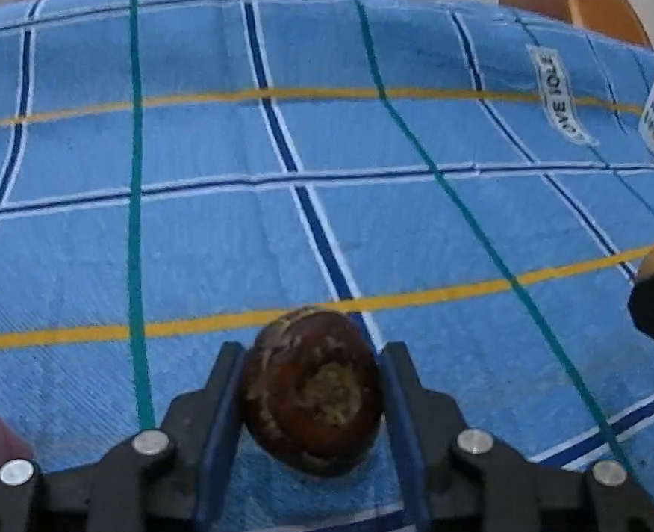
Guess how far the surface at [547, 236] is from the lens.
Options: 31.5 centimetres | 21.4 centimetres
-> 21.4 centimetres
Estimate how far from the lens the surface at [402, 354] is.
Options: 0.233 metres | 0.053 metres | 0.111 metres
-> 0.111 metres
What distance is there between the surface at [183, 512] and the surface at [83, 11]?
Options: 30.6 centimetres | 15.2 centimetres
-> 30.6 centimetres
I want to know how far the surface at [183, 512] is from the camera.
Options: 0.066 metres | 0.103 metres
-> 0.066 metres
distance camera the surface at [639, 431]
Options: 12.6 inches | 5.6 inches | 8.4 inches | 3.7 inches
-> 5.6 inches
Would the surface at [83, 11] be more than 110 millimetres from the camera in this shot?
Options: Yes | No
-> Yes
